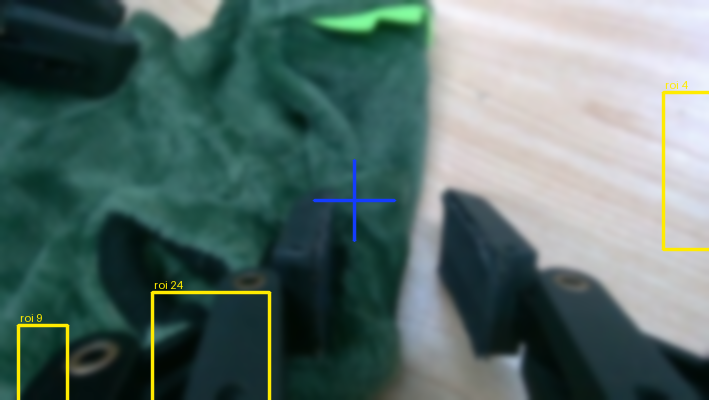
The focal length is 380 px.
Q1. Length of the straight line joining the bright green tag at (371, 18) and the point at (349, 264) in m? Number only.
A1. 0.080

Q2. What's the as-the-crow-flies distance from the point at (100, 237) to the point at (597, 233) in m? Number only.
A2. 0.134

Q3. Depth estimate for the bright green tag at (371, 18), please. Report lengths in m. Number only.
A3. 0.118

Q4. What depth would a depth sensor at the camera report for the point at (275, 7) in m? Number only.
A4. 0.132

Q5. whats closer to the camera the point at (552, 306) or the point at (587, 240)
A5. point at (552, 306)

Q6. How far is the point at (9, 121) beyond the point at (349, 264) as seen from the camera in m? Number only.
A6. 0.025

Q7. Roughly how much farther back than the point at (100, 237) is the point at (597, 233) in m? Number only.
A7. 0.025

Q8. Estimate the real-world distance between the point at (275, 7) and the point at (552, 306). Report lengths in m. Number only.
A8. 0.127

